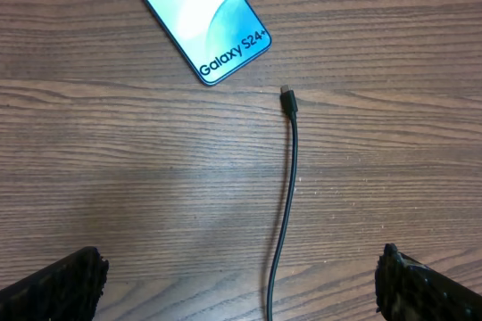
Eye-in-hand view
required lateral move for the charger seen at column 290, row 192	right
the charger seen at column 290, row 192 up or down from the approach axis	down
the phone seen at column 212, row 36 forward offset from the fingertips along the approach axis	20 centimetres
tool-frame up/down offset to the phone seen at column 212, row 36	up by 6 centimetres
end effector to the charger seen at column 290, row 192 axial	15 centimetres
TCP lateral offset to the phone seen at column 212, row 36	left by 3 centimetres
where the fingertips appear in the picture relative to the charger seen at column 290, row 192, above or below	below
